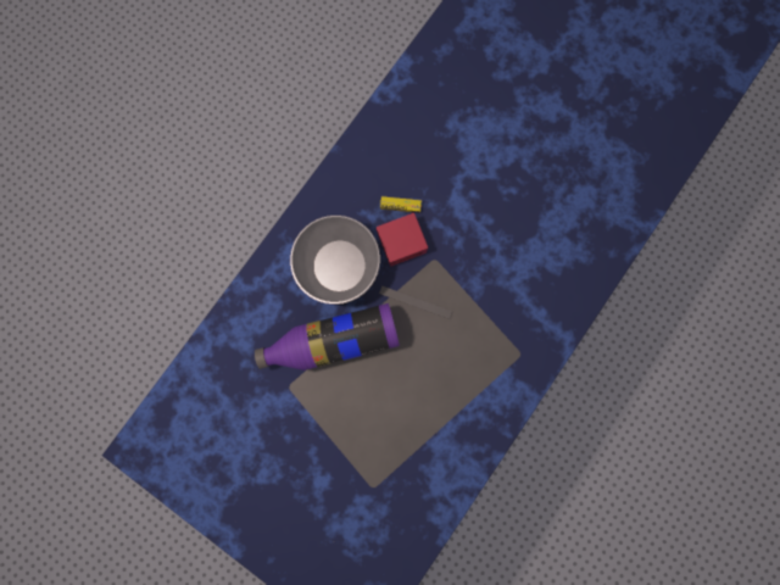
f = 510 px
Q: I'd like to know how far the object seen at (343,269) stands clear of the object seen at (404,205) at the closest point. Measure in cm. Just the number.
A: 5.7
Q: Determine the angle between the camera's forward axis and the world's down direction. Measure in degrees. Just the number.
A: 7
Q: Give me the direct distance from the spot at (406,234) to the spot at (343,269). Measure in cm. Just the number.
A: 11.5
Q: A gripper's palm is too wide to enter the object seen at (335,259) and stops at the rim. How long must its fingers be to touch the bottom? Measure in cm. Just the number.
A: 5.6
